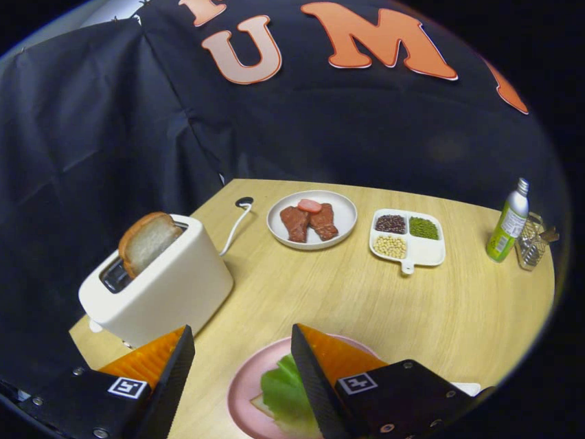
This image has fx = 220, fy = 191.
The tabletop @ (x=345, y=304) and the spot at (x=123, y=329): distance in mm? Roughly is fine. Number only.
323
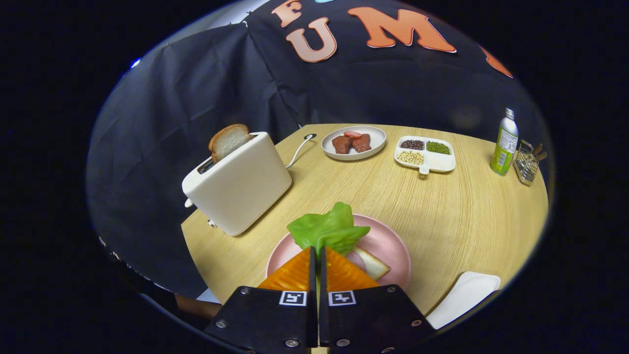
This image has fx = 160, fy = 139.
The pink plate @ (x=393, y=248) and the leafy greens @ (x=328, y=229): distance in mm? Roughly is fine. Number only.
108
